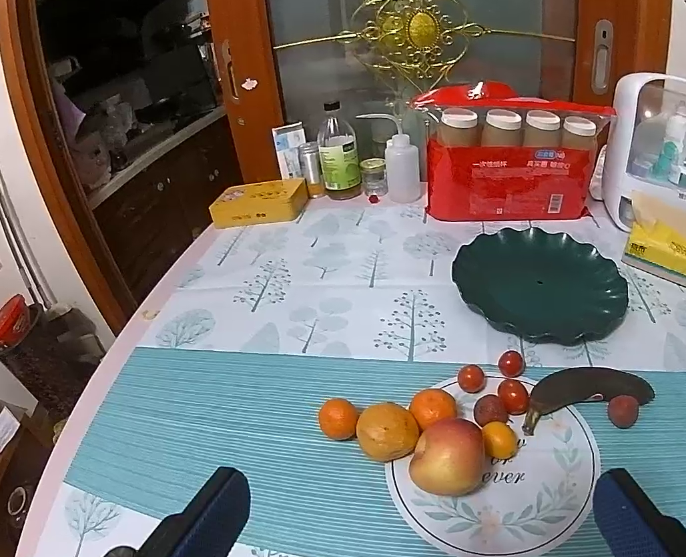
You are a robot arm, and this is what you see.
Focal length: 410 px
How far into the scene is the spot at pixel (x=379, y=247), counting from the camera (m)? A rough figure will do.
roughly 0.65 m
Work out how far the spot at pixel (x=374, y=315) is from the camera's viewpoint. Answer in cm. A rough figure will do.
roughly 52 cm
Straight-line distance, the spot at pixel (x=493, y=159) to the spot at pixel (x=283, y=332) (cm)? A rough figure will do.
roughly 40 cm
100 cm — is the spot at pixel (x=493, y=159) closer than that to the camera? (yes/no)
yes
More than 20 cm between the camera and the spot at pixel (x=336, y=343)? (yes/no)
yes
